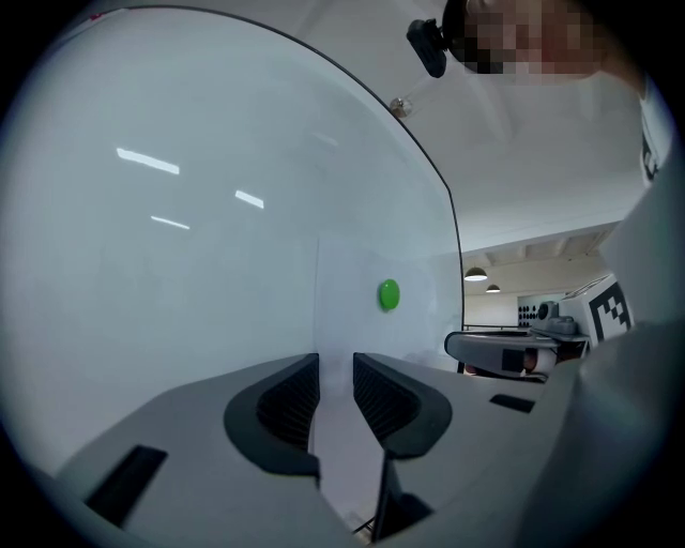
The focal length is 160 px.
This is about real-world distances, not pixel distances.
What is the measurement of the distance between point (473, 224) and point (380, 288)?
273.0 centimetres

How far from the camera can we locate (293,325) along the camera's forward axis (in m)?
0.10

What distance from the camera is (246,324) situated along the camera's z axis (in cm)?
8.2

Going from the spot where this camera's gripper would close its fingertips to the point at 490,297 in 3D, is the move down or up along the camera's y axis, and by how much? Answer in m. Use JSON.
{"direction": "down", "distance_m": 0.543}

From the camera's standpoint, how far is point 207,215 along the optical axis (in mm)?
73

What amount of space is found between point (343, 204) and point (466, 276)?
3.72 m

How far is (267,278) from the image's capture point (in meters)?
0.09

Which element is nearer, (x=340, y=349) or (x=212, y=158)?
(x=212, y=158)

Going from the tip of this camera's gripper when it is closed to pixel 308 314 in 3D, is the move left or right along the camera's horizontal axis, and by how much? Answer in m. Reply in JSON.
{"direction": "left", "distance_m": 0.030}

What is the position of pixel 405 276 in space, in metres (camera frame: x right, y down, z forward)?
(0.077, 0.005, 0.189)

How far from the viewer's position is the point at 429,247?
25.3cm

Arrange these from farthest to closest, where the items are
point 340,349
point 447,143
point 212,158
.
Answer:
1. point 447,143
2. point 340,349
3. point 212,158

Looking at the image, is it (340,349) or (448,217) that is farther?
(448,217)

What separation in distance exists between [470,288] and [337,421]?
471.9 centimetres

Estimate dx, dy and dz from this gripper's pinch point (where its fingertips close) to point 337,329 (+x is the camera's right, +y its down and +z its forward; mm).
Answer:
(-11, -10, 10)

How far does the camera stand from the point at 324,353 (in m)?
0.11

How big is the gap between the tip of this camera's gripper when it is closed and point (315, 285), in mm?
52

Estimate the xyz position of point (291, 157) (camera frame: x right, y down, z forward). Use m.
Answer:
(-0.040, -0.091, 0.109)

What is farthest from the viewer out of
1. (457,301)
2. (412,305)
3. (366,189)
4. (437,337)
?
(457,301)

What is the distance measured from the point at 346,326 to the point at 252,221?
102mm

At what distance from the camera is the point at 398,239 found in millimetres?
189

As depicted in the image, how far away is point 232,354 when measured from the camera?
0.07 metres

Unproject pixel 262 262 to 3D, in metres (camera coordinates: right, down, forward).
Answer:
(-0.048, -0.006, 0.092)

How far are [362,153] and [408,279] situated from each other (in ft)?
0.54

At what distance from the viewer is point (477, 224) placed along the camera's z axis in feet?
6.21

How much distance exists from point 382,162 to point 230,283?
0.747ft

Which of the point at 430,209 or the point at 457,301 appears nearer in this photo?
the point at 430,209
